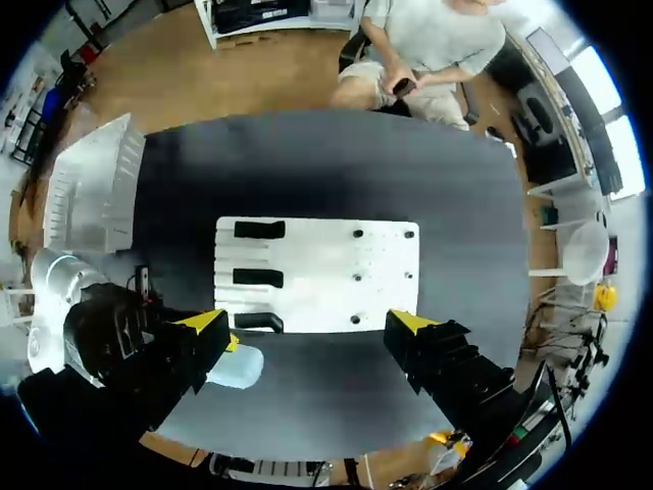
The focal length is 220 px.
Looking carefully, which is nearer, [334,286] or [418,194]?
[334,286]

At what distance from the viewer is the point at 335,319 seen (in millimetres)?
286

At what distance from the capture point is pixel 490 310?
307mm

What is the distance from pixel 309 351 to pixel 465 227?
333 millimetres

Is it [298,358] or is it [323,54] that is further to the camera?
[323,54]

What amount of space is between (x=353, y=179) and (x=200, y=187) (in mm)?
236

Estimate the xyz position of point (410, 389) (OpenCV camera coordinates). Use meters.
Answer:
(0.170, 0.269, 0.287)

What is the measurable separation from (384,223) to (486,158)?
313 millimetres

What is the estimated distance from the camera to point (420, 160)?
12.64 inches

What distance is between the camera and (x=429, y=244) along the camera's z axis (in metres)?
0.31

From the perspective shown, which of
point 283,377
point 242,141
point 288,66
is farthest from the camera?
point 288,66

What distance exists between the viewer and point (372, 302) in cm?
29.1

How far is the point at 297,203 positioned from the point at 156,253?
0.806 ft

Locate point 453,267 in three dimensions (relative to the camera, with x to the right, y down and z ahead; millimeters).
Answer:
(234, 50, 309)

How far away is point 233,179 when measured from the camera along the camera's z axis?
0.987ft

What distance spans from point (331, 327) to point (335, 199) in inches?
7.15

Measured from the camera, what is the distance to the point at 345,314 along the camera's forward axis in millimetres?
287

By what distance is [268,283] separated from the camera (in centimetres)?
26.5

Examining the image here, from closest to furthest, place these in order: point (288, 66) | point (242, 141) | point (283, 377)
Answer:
point (283, 377) → point (242, 141) → point (288, 66)

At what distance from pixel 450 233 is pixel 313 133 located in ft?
0.92

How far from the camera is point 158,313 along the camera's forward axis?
0.15 metres

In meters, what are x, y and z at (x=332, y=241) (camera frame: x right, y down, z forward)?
(0.023, 0.004, 0.294)

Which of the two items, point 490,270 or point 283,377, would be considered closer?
point 283,377
